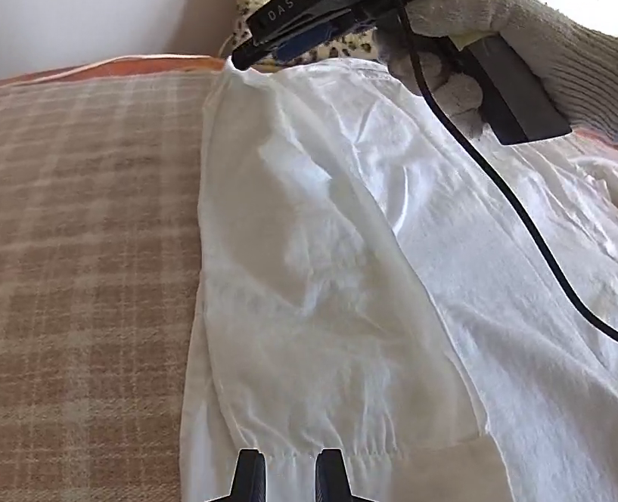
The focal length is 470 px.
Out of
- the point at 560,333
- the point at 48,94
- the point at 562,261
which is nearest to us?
the point at 560,333

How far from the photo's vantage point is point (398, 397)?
179 mm

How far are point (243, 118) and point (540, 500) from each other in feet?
1.08

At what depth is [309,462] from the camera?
15.2 cm

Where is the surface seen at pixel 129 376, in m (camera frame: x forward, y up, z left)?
(0.176, -0.050, 0.075)

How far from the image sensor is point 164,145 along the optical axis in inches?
13.33

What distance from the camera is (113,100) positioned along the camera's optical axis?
41.0 centimetres

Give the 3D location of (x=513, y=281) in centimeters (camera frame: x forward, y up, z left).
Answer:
(27.1, -1.5, -12.8)

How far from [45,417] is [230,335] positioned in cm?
8.6

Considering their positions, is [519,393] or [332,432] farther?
[519,393]

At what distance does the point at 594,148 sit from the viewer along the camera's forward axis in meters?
0.65

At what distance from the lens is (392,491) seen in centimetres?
14.7

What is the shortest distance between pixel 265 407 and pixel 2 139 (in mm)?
345

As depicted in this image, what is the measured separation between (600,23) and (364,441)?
968mm

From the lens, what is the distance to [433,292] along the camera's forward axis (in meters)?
0.24

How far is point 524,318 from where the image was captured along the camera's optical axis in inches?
9.63

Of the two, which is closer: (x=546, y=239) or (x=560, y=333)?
(x=560, y=333)

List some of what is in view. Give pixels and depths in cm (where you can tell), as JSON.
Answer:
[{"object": "black cable", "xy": [537, 236]}, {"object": "white garment", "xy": [374, 265], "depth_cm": 24.2}]
